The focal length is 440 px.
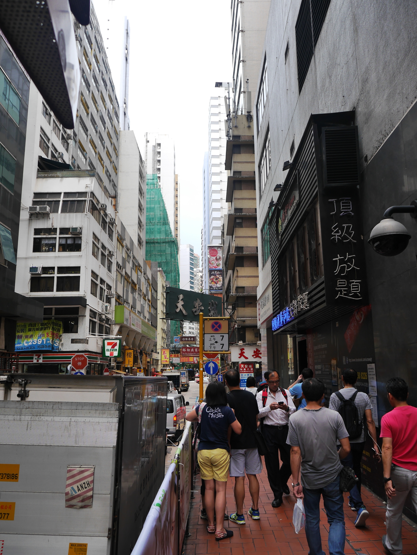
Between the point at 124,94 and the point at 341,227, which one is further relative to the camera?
the point at 124,94

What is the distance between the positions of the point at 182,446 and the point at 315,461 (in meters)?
1.82

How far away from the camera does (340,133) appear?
26.0 ft

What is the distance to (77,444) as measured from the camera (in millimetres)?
3234

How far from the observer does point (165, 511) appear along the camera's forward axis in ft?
10.3

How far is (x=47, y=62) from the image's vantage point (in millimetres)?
2176

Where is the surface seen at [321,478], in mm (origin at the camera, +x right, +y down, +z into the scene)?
(1035, 1854, 4027)

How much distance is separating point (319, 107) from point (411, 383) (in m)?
7.05

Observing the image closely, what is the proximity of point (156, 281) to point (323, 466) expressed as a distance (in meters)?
65.6

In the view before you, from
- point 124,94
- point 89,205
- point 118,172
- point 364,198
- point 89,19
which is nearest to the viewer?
point 89,19

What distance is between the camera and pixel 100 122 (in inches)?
1961

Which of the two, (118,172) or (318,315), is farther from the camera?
(118,172)

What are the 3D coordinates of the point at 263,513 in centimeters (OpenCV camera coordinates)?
(74, 321, 596)

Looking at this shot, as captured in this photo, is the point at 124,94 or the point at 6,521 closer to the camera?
the point at 6,521

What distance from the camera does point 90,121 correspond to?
44.8 metres

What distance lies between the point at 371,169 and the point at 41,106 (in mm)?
30976

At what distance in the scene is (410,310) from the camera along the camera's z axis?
18.8 ft

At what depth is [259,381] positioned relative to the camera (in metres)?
24.2

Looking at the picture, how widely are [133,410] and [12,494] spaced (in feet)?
3.70

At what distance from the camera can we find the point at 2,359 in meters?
20.1

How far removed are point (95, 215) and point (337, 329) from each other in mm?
27766

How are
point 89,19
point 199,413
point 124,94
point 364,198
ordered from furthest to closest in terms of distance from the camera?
1. point 124,94
2. point 364,198
3. point 199,413
4. point 89,19

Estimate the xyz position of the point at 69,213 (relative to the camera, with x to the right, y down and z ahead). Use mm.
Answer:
(-9969, -4598, 31469)
